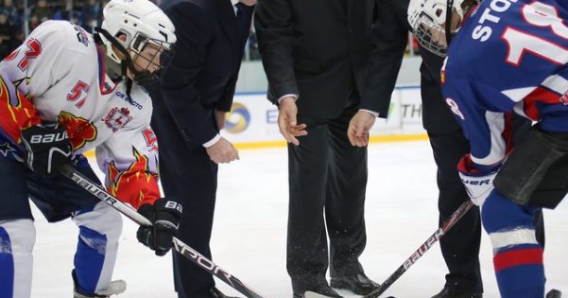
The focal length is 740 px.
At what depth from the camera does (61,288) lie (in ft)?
11.0

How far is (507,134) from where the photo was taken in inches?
91.5

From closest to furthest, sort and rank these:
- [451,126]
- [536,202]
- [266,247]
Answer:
[536,202], [451,126], [266,247]

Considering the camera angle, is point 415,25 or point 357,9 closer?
point 415,25

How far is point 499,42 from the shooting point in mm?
2073

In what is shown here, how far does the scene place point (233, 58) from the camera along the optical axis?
9.21 feet

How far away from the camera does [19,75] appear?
7.60 feet

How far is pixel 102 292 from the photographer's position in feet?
8.83

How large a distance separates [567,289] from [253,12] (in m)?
1.69

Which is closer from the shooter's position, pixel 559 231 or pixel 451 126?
pixel 451 126

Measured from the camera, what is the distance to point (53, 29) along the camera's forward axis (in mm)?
2336

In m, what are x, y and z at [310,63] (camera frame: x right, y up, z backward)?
(0.11, 0.35, -3.07)

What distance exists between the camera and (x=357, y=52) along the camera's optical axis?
10.1 feet

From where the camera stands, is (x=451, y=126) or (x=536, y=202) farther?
(x=451, y=126)

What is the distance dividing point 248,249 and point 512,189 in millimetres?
2045

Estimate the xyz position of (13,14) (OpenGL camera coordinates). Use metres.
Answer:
(-3.55, 1.76, -9.81)

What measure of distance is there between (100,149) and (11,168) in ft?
1.13

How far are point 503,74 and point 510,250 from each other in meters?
0.52

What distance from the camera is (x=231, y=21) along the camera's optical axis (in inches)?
107

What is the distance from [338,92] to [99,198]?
1.09 metres

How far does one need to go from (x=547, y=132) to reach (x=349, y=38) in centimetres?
109

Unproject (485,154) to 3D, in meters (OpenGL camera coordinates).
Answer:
(0.60, -0.02, -2.23)

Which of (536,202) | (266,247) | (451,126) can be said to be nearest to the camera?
(536,202)
